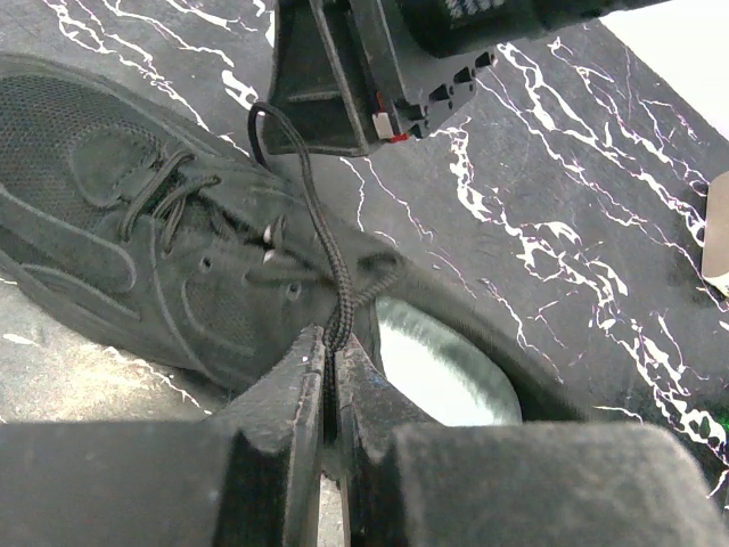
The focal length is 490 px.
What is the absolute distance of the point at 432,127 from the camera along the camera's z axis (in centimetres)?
18.0

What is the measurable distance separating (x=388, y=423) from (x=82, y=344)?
0.180 metres

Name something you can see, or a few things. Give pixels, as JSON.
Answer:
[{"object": "thin black lace", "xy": [318, 228]}]

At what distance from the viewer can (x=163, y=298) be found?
17.4 centimetres

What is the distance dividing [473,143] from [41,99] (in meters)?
0.255

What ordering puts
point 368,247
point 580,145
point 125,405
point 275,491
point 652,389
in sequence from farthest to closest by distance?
point 580,145 > point 652,389 > point 125,405 > point 368,247 > point 275,491

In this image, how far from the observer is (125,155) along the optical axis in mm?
184

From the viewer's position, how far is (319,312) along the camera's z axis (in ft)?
0.529

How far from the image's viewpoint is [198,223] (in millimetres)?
179

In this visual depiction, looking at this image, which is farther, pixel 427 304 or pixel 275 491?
pixel 427 304

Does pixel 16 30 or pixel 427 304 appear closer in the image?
pixel 427 304

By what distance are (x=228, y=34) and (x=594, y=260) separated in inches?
11.07

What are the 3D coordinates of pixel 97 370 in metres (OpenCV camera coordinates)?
(-0.116, 0.042, 0.207)

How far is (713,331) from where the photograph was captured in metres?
0.389

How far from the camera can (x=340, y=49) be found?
165 millimetres

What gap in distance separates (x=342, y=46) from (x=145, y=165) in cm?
8.8

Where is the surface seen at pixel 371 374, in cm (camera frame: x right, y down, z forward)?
(0.1, 2.1, 10.5)

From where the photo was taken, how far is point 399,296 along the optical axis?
0.536ft
